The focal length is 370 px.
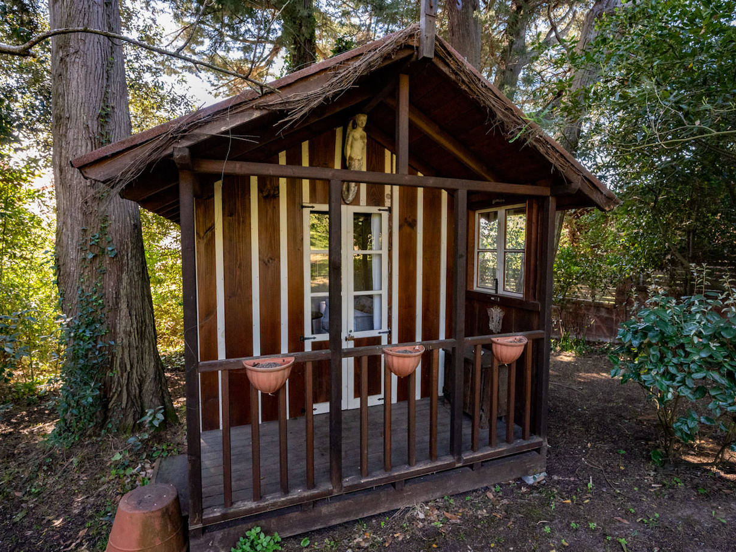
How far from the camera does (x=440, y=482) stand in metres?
2.66

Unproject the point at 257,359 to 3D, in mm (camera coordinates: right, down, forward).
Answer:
(-652, 498, 2241)

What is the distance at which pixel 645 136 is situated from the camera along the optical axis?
11.5 feet

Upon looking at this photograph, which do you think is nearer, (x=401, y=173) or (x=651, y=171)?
(x=401, y=173)

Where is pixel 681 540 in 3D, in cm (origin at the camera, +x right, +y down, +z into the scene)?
(198, 166, 226)

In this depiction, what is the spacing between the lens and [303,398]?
11.8ft

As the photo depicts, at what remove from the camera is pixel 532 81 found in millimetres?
7389

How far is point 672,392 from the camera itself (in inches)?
106

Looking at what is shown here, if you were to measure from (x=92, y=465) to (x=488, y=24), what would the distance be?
8.44 m

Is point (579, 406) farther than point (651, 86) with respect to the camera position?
Yes

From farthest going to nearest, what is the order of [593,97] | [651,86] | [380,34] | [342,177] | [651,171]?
[380,34] → [651,171] → [593,97] → [651,86] → [342,177]

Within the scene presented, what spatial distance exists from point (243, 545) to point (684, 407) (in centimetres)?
480

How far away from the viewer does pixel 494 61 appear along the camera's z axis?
788 centimetres

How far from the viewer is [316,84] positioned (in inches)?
86.6

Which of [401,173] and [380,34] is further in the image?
[380,34]

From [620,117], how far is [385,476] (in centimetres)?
407

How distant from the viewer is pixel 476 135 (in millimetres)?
2961

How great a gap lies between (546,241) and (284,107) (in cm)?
215

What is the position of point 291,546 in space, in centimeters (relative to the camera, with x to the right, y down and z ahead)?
(-46, 165, 229)

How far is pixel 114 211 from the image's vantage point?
3.53m

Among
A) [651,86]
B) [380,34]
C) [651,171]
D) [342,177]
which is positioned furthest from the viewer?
[380,34]

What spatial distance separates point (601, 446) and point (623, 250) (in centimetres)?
429

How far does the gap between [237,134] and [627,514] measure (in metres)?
3.62
